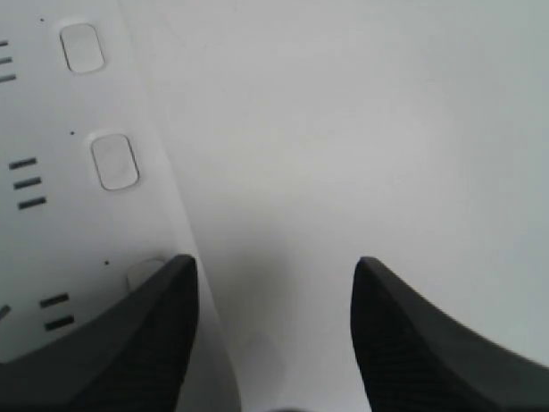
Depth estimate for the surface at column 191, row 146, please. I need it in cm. 17 centimeters.
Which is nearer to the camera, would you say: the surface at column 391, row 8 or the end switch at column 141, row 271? The end switch at column 141, row 271.
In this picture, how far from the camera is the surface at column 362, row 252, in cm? 17 centimeters.
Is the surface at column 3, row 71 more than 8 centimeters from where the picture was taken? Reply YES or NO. YES.
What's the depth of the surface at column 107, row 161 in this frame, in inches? 5 inches.
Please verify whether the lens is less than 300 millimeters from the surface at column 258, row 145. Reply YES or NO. YES.
